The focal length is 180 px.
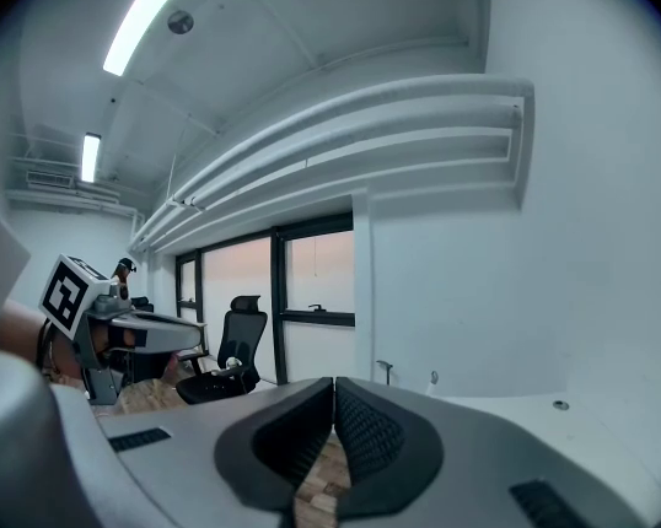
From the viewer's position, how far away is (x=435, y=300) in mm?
982

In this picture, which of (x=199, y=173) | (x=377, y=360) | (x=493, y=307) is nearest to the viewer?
(x=493, y=307)

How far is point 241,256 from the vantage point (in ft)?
7.14

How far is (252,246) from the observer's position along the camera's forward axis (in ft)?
6.88

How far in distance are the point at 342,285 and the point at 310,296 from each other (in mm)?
342

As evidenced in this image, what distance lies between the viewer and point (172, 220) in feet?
6.18

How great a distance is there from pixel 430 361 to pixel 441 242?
0.72 meters

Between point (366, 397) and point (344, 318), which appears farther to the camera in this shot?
point (344, 318)

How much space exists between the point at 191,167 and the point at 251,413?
341.2 cm

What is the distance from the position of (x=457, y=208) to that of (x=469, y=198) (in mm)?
103

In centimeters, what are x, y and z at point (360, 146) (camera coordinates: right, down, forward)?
(18.9, -76.4, 110.9)

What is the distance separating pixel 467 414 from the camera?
50mm

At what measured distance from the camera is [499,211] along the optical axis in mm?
853

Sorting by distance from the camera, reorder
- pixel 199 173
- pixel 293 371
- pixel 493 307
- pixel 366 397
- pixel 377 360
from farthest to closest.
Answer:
pixel 293 371, pixel 199 173, pixel 377 360, pixel 493 307, pixel 366 397

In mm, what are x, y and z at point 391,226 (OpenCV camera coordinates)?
(384, -242, 1145)

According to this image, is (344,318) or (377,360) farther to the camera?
(344,318)

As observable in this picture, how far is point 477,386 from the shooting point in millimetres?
787

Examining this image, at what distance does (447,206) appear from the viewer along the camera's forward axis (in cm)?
99.8

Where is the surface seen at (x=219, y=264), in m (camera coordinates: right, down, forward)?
(-1.557, -0.018, 2.395)

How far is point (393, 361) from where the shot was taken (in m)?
1.04

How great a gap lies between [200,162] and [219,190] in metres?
1.34

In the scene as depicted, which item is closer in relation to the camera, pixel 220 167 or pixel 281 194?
pixel 220 167

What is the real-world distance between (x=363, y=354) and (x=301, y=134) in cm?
149.4
